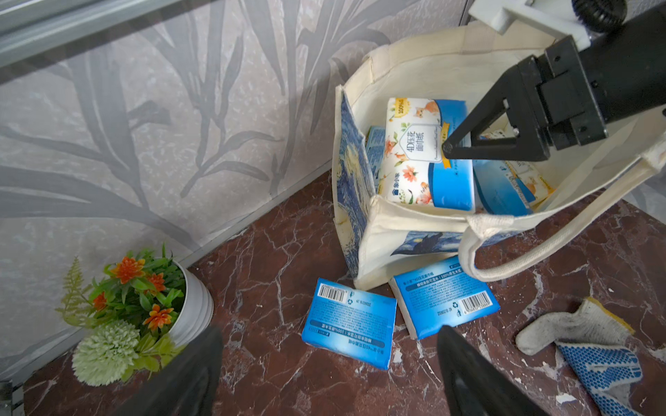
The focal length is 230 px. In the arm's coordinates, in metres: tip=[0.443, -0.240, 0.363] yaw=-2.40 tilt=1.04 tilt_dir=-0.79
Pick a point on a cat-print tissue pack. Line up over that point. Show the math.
Cat-print tissue pack: pixel (421, 178)
Spot straight below the gripper: (345, 360)
Gap right in the picture ~ 0.085 m
Gap up in the picture ~ 0.139 m
Picture right, in the arm's axes = (cos(yaw), sin(yaw)) = (cos(-2.40), sin(-2.40)) = (-0.737, -0.675)
Picture up, in the arm's axes = (-sin(yaw), cos(yaw)) = (0.675, -0.737)
Move = gap right * picture right + gap up * picture up = 0.085 * (-0.737, -0.675) + 0.139 * (0.675, -0.737) = (0.031, -0.160) m
Goal = tip + move = (0.443, -0.240) + (0.031, -0.160) = (0.474, -0.400) m
Length of the move = sqrt(0.031**2 + (-0.160)**2) = 0.163 m
Already lined up (within 0.02 m)? 0.163 >= 0.02, so no
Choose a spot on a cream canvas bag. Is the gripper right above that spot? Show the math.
Cream canvas bag: pixel (449, 64)
Spot straight below the gripper: (345, 360)
Gap right in the picture ~ 0.173 m
Gap up in the picture ~ 0.352 m
Picture right, in the arm's axes = (cos(yaw), sin(yaw)) = (cos(-2.40), sin(-2.40)) = (-0.737, -0.675)
Picture up, in the arm's axes = (-sin(yaw), cos(yaw)) = (0.675, -0.737)
Move = gap right * picture right + gap up * picture up = 0.173 * (-0.737, -0.675) + 0.352 * (0.675, -0.737) = (0.110, -0.376) m
Goal = tip + move = (0.443, -0.240) + (0.110, -0.376) = (0.553, -0.616) m
Length of the move = sqrt(0.110**2 + (-0.376)**2) = 0.392 m
Lined up (within 0.02 m)? 0.392 >= 0.02, so no
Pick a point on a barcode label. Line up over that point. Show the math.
Barcode label: pixel (475, 302)
Spot straight below the gripper: (345, 360)
Gap right in the picture ~ 0.199 m
Gap up in the picture ~ 0.067 m
Picture right, in the arm's axes = (cos(yaw), sin(yaw)) = (cos(-2.40), sin(-2.40)) = (-0.737, -0.675)
Picture up, in the arm's axes = (-sin(yaw), cos(yaw)) = (0.675, -0.737)
Move = gap right * picture right + gap up * picture up = 0.199 * (-0.737, -0.675) + 0.067 * (0.675, -0.737) = (-0.101, -0.184) m
Goal = tip + move = (0.443, -0.240) + (-0.101, -0.184) = (0.342, -0.424) m
Length of the move = sqrt((-0.101)**2 + (-0.184)**2) = 0.210 m
Already lined up (within 0.02 m)? 0.210 >= 0.02, so no
